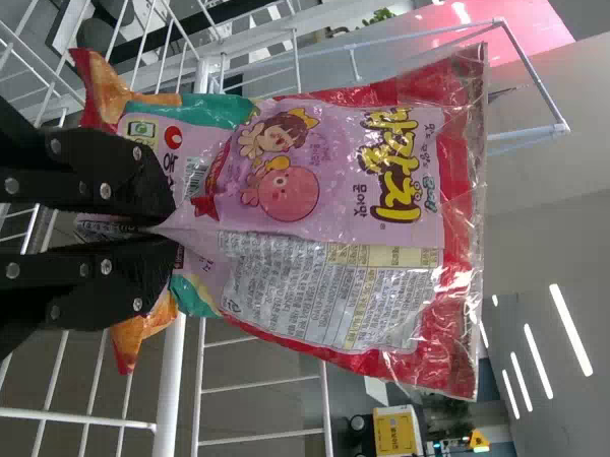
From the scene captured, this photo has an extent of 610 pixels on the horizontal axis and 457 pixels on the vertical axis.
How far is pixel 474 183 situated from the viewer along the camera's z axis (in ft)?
0.61

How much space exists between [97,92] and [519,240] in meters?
1.52

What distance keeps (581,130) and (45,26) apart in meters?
1.92

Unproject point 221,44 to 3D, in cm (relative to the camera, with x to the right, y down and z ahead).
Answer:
(-8.3, -18.4, 39.7)

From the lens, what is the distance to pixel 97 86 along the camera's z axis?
0.603 ft

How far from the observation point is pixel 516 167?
132.9cm

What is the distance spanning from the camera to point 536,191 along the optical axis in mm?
1264

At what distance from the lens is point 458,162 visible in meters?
0.18

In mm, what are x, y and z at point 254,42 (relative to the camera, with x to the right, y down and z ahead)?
(-49, -184, 391)

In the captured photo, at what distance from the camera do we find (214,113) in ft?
0.69

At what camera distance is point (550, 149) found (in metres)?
1.31

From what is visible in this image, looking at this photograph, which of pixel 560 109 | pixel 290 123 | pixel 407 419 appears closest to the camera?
pixel 290 123

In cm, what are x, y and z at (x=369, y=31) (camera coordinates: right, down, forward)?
(32.0, -97.8, 196.8)

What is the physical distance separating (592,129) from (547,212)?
12.76 inches

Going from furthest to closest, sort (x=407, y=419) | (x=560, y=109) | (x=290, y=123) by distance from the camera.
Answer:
(x=407, y=419)
(x=560, y=109)
(x=290, y=123)

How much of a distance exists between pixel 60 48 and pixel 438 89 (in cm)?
169.4

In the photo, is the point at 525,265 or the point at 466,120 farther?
the point at 525,265

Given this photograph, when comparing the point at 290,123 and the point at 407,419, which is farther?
the point at 407,419

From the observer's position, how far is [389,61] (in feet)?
5.21

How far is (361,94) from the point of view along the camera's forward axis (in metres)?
0.22

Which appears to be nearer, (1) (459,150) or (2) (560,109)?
(1) (459,150)

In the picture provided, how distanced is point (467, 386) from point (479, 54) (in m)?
0.16

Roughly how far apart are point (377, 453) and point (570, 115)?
367.1cm
